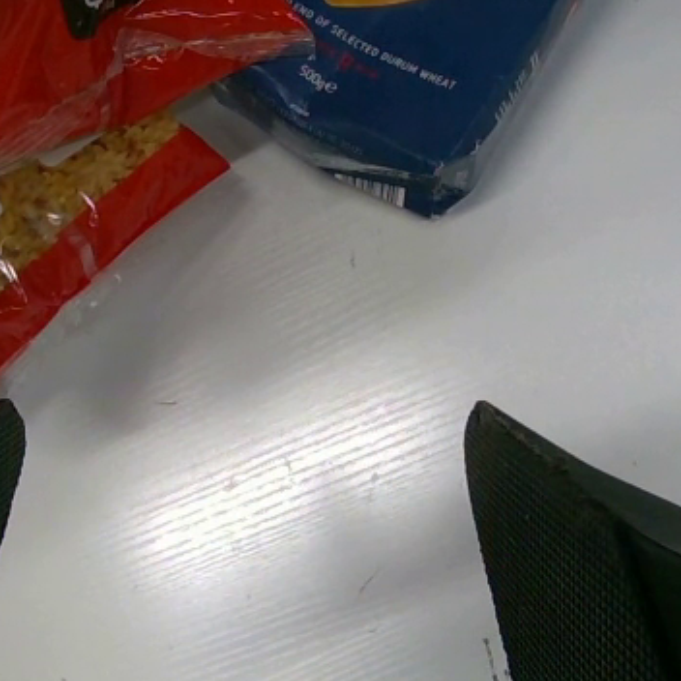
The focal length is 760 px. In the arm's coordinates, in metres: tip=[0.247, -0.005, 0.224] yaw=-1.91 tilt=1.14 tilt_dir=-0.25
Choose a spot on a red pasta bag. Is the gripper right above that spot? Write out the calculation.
Red pasta bag: pixel (39, 10)
Spot straight below the gripper: (352, 474)
Error right in the image ≈ -0.091 m
Error up in the image ≈ 0.151 m
Image right, in the arm's axes = (cos(yaw), sin(yaw)) = (cos(-1.91), sin(-1.91)) = (-0.333, -0.943)
Image up, in the arm's axes = (-sin(yaw), cos(yaw)) = (0.943, -0.333)
Move = error right * image right + error up * image up = -0.091 * (-0.333, -0.943) + 0.151 * (0.943, -0.333) = (0.173, 0.036) m
Target = tip + move = (0.247, -0.005) + (0.173, 0.036) = (0.420, 0.031) m
Distance to move = sqrt(0.173^2 + 0.036^2) = 0.177 m
Lined up (within 0.02 m)? 0.177 >= 0.02, so no
